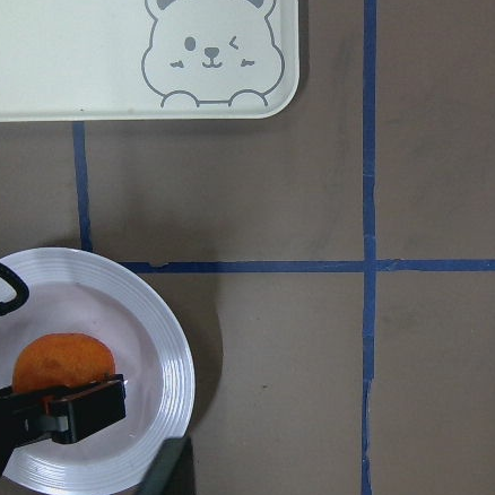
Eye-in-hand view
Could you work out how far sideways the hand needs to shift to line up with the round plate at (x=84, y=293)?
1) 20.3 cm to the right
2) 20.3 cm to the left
2) 20.3 cm to the left
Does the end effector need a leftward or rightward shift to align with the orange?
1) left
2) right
1) left
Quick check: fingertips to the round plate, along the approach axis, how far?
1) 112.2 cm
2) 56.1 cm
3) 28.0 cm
3) 28.0 cm
